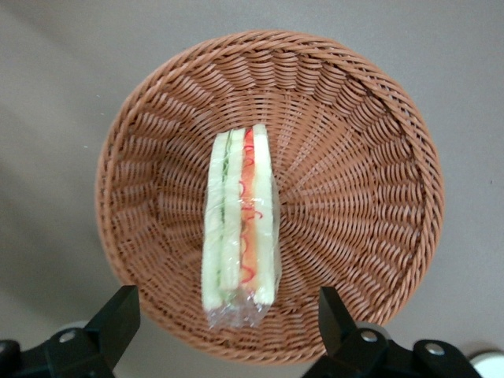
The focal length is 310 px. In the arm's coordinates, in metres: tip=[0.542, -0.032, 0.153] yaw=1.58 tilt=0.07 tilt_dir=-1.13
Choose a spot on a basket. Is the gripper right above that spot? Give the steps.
Basket: pixel (356, 164)
Where the gripper would land: (238, 262)
Error right in the image ≈ 0.099 m
Error up in the image ≈ 0.052 m
Image right, in the arm's axes = (cos(yaw), sin(yaw)) = (cos(1.58), sin(1.58)) = (-0.009, 1.000)
Image up, in the arm's axes = (-sin(yaw), cos(yaw)) = (-1.000, -0.009)
Move = error right * image right + error up * image up = 0.099 * (-0.009, 1.000) + 0.052 * (-1.000, -0.009) = (-0.053, 0.099) m
Goal = tip + move = (0.542, -0.032) + (-0.053, 0.099) = (0.489, 0.067) m
Distance to move = sqrt((-0.053)^2 + 0.099^2) = 0.112 m
Lined up (within 0.02 m)? 0.112 >= 0.02, so no
